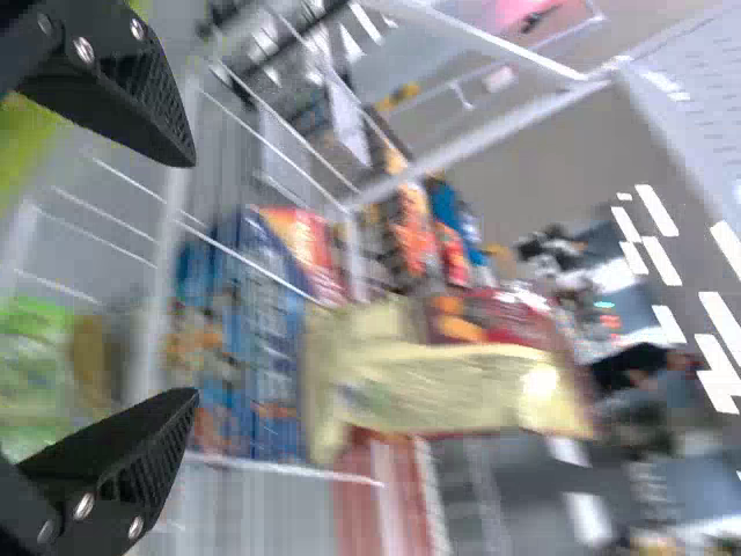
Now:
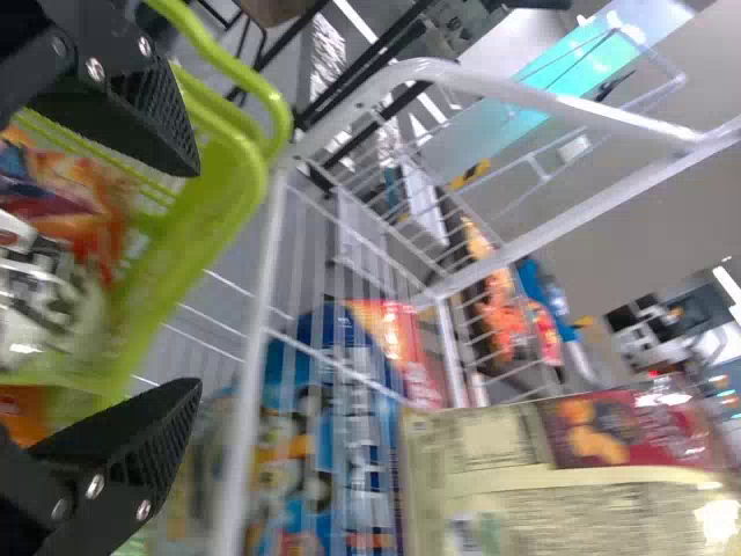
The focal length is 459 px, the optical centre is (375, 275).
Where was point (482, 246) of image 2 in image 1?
[399, 166]
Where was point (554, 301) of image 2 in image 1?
[466, 227]
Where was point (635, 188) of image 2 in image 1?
[525, 118]
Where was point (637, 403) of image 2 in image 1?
[497, 300]
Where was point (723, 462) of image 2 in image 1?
[557, 346]
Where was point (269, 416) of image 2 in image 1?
[182, 310]
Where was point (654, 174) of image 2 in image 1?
[542, 106]
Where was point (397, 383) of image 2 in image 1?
[304, 284]
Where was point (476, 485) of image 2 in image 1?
[362, 360]
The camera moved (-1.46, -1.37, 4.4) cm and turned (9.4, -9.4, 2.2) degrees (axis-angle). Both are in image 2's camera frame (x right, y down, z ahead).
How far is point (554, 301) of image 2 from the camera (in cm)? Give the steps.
Match in image 1: (466, 227)
Lens distortion: small
With the camera's turn undone = (466, 227) rotated by (-9.4, 9.4, -2.2) degrees = (547, 297)
Shift in x = 547 - 554 = -7 px, too small to triangulate
Estimated depth ~ 170.1 cm
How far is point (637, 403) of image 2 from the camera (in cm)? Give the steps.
Match in image 1: (497, 300)
Lens distortion: small
With the camera's turn undone = (497, 300) rotated by (-9.4, 9.4, -2.2) degrees = (589, 374)
Shift in x = 589 - 637 = -48 px
Pixels from centre = 589 - 375 = 214 px
Depth = (focal length * move right - pixels from centre * move ahead) / shift = (459 * (-1.46) - 214 * 4.4) / (-48) = (-670.14 - 941.6) / (-48) = -1611.74 / (-48) = 33.6 cm
